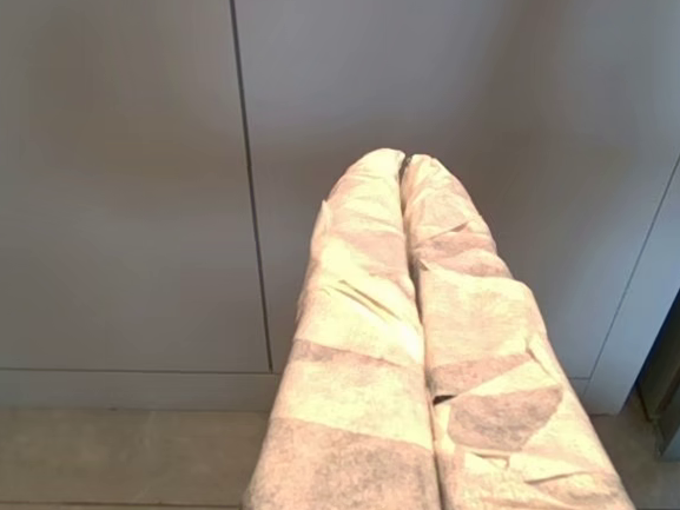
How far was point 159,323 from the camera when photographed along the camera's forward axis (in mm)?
1011

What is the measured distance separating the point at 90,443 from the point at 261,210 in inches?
19.75

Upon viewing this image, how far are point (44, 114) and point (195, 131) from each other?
14.5cm

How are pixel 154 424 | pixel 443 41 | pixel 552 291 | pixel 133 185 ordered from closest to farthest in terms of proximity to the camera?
pixel 443 41 < pixel 133 185 < pixel 552 291 < pixel 154 424

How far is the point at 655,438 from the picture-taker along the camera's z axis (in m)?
1.16

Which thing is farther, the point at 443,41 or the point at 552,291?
the point at 552,291

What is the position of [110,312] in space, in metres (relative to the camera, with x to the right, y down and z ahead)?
(-0.293, 0.070, 0.992)

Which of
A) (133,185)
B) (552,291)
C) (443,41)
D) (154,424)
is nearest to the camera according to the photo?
(443,41)

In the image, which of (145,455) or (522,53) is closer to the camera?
(522,53)

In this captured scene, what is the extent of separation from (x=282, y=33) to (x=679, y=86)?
0.38m

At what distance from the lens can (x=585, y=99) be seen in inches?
29.92

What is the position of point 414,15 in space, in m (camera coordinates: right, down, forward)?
(0.063, -0.213, 0.685)

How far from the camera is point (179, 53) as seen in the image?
2.315 ft

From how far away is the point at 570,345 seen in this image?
3.477 ft

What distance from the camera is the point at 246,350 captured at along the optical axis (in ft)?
3.48

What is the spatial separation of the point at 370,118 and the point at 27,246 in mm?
428

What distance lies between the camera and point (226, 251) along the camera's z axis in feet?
2.98

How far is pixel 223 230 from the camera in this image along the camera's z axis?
2.901 feet

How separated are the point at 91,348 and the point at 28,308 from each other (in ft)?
0.35

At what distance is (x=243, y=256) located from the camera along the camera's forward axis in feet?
3.01

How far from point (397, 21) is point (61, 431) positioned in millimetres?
792

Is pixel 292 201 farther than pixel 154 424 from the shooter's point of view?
No

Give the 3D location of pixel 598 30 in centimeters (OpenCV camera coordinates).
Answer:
(23.1, -20.4, 70.2)
